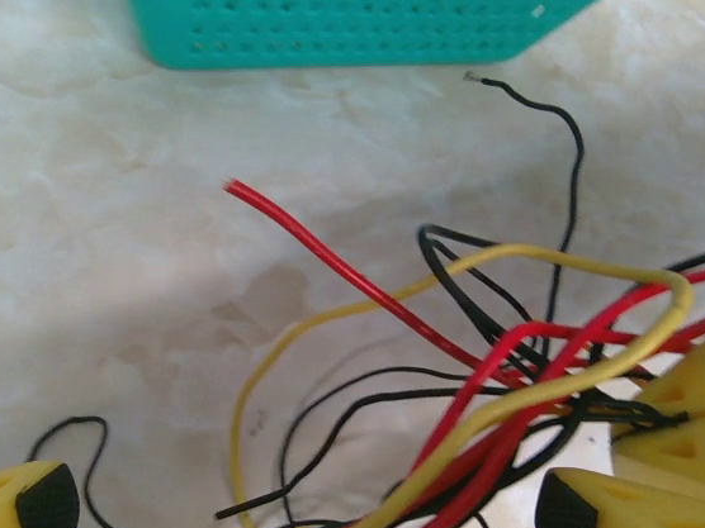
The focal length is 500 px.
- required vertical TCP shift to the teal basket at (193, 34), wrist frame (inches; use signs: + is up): 3
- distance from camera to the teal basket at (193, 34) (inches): 7
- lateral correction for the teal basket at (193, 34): left
